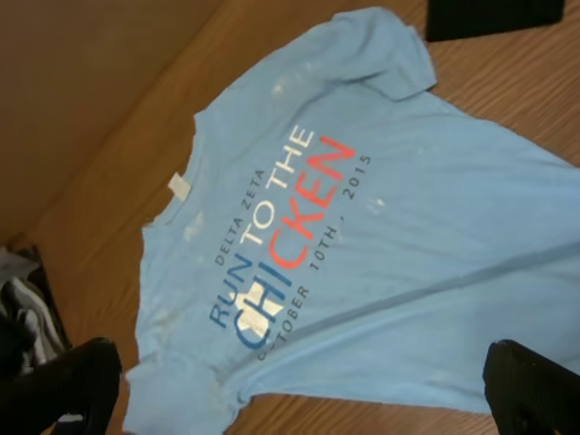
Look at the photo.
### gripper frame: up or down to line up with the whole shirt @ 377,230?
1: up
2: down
2: down

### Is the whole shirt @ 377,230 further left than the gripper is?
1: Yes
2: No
2: No

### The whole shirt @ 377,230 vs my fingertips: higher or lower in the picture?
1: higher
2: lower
1: higher

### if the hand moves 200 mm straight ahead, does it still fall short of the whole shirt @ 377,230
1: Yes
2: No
1: Yes

